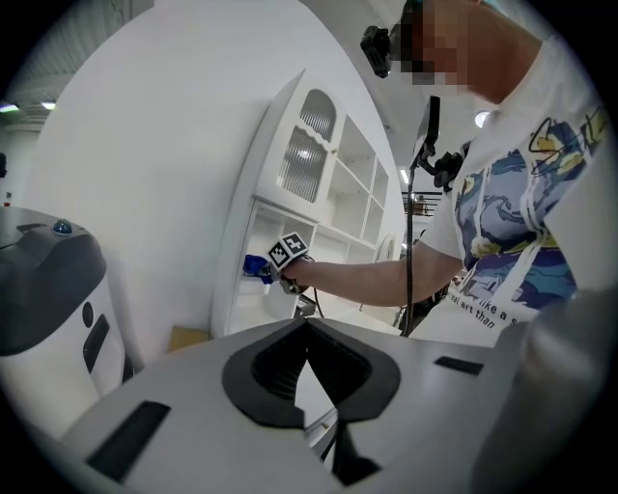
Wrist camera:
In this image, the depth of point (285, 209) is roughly 48.3 centimetres.
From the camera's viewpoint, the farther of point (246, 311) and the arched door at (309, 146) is point (246, 311).
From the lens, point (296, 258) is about 36.9 centimetres away.
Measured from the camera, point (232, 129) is 48.7 centimetres away.
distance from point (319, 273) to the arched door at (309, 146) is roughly 46.8 centimetres
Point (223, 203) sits 54.1 centimetres from the camera.
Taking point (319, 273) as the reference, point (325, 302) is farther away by 71.3 centimetres.
